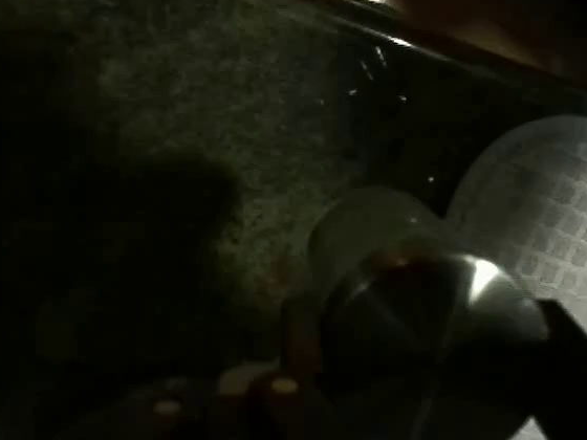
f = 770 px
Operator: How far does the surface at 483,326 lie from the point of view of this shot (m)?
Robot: I'd estimate 0.158 metres.
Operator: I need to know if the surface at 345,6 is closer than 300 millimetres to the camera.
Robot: no
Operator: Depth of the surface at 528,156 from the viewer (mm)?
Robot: Maybe 388 millimetres.
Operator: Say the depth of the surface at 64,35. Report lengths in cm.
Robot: Around 37.5 centimetres.
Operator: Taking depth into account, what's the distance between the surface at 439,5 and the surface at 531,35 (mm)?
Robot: ~160 millimetres
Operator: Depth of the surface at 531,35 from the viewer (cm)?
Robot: I'd say 128.5 centimetres.
